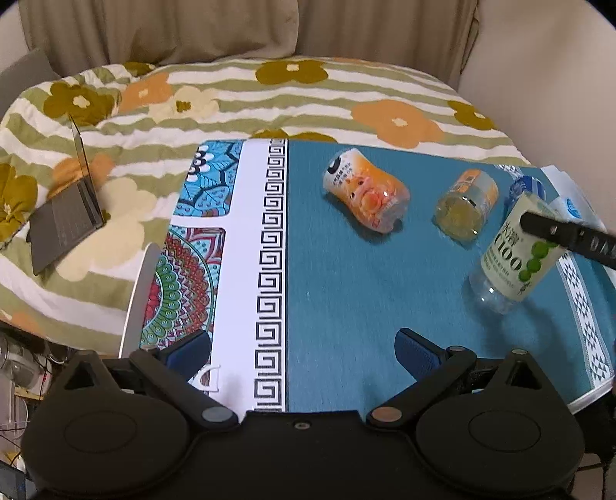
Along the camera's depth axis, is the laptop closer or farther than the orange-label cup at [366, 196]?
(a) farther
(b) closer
a
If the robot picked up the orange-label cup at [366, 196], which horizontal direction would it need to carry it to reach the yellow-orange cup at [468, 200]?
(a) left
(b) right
b
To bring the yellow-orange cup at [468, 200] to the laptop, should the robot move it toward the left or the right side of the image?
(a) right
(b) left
b
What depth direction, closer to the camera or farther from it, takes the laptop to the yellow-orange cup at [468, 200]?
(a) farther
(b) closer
b
